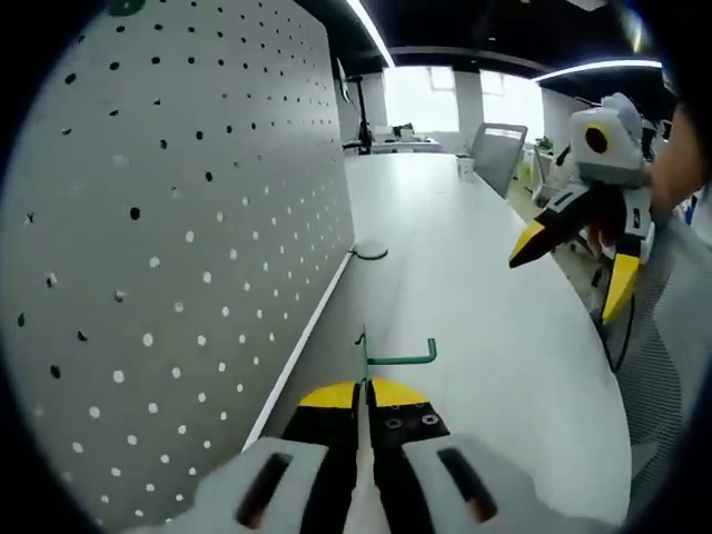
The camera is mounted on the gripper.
Quick one: depth of the spot at (452, 90)? Answer: 150.3 inches
Depth-wise, how much farther is the spot at (536, 303) than the spot at (270, 260)? Answer: 2.2 inches
quick check: the spot at (514, 104) or the spot at (313, 108) closer to cam? Answer: The spot at (313, 108)
Tell me which of the spot at (496, 260) and the spot at (454, 302) is more distant from the lens. Answer: The spot at (496, 260)
In three-dimensional space, how far apart are the spot at (514, 104) and the spot at (536, 303)? Answer: 234.6 inches
